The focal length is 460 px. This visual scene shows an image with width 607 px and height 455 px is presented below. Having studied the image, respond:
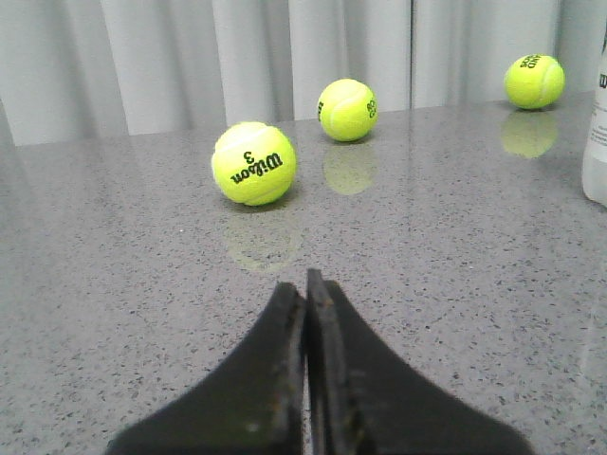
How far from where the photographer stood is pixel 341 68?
641 millimetres

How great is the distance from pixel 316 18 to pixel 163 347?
0.495m

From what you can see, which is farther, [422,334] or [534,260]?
[534,260]

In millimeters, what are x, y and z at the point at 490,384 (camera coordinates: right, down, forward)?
(78, 75, 197)

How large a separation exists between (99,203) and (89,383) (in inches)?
9.62

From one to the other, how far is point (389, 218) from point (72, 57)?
50.6cm

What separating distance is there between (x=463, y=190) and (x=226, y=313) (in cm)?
22.6

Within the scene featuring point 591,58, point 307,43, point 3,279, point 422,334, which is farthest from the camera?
point 591,58

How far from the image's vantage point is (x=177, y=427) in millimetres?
60

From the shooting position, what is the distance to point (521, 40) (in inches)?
24.98

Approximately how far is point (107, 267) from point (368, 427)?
0.971 ft

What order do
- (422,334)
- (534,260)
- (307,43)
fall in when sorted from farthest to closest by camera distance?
(307,43) > (534,260) > (422,334)

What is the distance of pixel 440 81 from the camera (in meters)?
0.648

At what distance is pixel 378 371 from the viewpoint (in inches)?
3.02

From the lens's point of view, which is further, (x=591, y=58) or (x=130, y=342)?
(x=591, y=58)

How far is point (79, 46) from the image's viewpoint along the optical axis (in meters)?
0.618

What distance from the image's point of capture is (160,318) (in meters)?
0.260

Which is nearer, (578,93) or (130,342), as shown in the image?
(130,342)

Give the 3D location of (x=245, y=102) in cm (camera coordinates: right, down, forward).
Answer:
(-8.2, -14.3, 64.3)

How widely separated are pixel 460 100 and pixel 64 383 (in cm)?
61.1

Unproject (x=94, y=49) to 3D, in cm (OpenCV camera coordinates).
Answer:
(-27.5, -20.5, 61.5)

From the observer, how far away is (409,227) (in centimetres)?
33.3

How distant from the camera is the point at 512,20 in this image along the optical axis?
2.057ft
